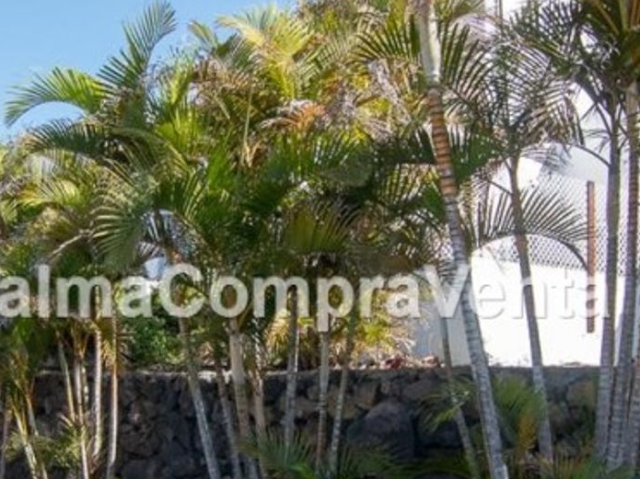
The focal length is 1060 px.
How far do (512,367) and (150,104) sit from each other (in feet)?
10.3

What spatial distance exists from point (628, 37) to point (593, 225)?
148cm

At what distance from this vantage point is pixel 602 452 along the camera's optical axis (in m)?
5.66

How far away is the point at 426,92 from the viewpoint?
19.1ft

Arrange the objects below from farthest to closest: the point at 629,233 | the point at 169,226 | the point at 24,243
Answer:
the point at 24,243, the point at 169,226, the point at 629,233

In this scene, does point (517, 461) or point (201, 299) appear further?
point (201, 299)

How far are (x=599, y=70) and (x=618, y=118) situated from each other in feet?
0.92

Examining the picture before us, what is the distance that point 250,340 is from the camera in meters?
7.68

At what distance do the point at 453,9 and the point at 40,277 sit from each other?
397cm

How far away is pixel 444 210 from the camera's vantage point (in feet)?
20.4

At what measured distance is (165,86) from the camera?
7679 mm

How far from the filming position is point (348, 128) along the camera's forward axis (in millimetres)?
6325

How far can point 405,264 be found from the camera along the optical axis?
263 inches

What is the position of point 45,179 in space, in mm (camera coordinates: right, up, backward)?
(-2248, 485, -8587)

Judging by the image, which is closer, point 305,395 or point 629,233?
point 629,233

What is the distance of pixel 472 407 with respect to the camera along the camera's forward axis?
22.2ft

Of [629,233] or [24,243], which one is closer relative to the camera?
[629,233]

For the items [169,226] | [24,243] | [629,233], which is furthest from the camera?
[24,243]

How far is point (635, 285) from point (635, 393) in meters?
0.58

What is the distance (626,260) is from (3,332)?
5407 millimetres

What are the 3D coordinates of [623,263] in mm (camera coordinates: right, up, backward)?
(1807, -159, -6543)

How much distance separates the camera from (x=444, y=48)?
6097 mm

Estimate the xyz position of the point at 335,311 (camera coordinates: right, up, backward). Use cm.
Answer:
(10, -50, -723)
